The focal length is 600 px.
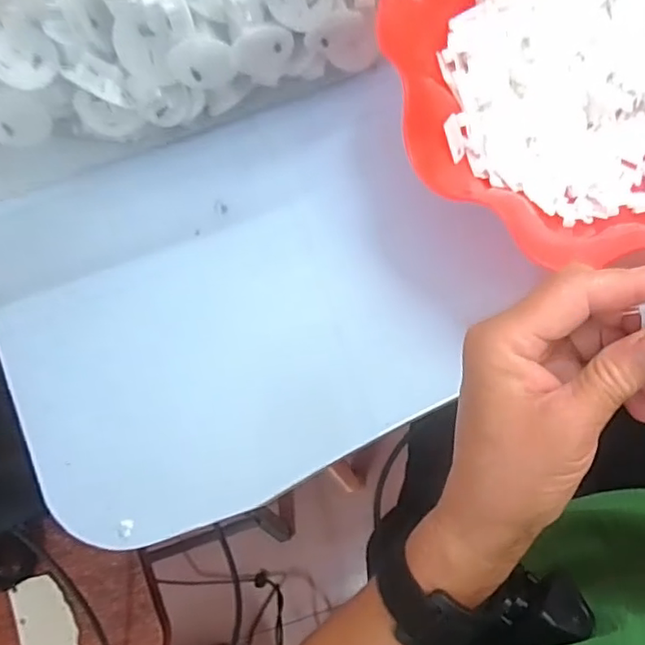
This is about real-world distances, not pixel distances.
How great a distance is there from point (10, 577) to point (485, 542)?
52.4cm

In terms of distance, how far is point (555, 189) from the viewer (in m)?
0.332

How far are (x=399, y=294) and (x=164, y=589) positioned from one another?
89.5cm

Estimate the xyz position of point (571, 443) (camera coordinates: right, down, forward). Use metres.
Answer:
(0.091, 0.044, 0.200)

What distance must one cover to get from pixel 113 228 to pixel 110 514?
0.171 metres

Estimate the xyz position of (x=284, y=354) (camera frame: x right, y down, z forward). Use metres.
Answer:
(-0.017, 0.023, 0.382)

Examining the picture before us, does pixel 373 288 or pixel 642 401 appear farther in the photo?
pixel 373 288

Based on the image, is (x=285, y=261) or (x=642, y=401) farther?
(x=285, y=261)

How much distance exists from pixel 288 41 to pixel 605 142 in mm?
176

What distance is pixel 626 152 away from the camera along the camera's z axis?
1.096ft

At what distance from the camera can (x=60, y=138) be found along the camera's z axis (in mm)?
428

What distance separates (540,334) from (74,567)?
48.0 centimetres

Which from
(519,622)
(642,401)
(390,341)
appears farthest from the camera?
(390,341)

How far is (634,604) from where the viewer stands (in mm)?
250

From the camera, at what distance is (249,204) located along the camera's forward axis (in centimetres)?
40.7

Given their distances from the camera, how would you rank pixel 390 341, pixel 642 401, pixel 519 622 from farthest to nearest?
pixel 390 341, pixel 519 622, pixel 642 401

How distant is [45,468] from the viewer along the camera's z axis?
1.317 feet

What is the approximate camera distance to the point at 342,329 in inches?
14.75

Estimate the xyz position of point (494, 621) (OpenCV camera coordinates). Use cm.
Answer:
(7.8, 13.6, 24.3)

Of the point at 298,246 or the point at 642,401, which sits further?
the point at 298,246

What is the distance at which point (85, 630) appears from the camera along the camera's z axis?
567mm

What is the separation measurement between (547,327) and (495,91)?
176mm

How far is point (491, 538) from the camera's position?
0.217 m
